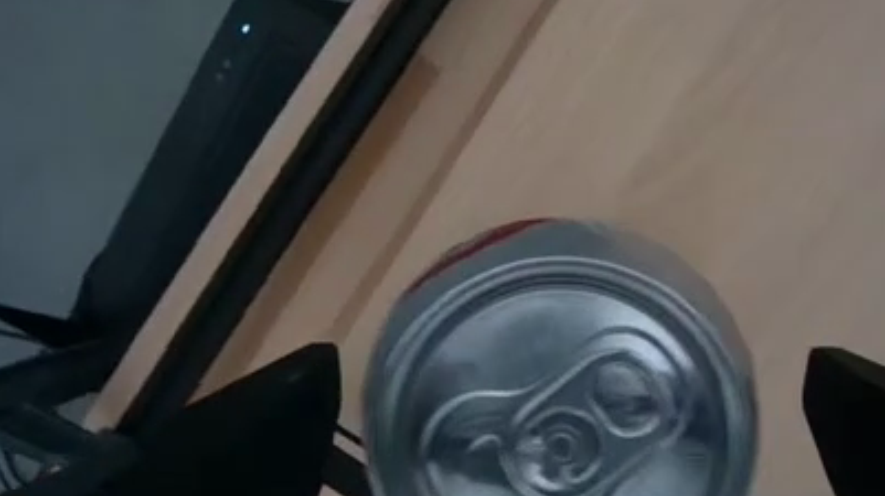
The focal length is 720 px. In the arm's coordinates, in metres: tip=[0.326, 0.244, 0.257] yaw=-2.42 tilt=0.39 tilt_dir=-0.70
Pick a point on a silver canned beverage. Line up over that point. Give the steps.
Silver canned beverage: pixel (561, 395)
Spot straight below the gripper: (580, 382)
Gap right in the picture ~ -0.003 m
Gap up in the picture ~ 0.000 m
Picture right, in the arm's axes = (cos(yaw), sin(yaw)) = (cos(-2.42), sin(-2.42)) = (-0.751, -0.661)
Picture up, in the arm's axes = (-sin(yaw), cos(yaw)) = (0.661, -0.751)
Move = gap right * picture right + gap up * picture up = -0.003 * (-0.751, -0.661) + 0.000 * (0.661, -0.751) = (0.002, 0.002) m
Goal = tip + move = (0.326, 0.244) + (0.002, 0.002) = (0.328, 0.246) m
Distance to move = sqrt(0.002**2 + 0.002**2) = 0.003 m
Lined up before the move (within 0.02 m)? 0.003 < 0.02, so yes
